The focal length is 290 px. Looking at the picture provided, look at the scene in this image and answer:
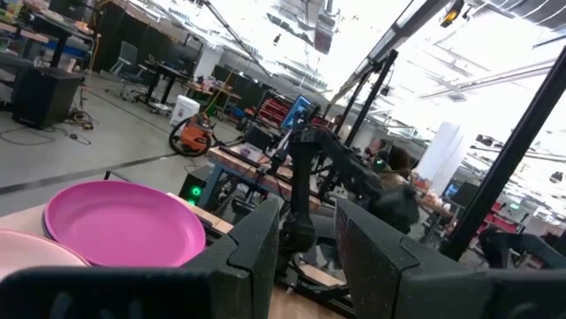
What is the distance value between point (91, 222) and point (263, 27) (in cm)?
556.9

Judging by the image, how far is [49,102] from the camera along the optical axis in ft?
9.276

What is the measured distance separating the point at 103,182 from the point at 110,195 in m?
0.022

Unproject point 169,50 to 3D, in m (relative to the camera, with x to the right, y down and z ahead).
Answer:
(-2.153, -2.062, 5.301)

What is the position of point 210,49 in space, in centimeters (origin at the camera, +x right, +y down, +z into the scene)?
(-139.1, -211.4, 536.1)

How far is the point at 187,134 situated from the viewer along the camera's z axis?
428.5 cm

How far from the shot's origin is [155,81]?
5.382 m

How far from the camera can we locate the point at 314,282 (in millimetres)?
779

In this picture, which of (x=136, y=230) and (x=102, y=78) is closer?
(x=136, y=230)

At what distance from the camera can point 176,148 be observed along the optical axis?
4262 millimetres

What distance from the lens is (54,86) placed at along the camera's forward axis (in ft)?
9.213

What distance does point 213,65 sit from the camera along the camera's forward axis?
537.0 centimetres

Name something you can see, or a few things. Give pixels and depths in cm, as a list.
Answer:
- magenta plate (125, 222): 40.2 cm

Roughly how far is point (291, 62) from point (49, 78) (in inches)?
144.66

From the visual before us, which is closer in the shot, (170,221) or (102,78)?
(170,221)

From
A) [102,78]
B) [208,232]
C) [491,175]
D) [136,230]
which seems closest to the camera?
[136,230]

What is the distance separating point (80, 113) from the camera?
138.49 inches

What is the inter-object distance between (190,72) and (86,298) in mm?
5840
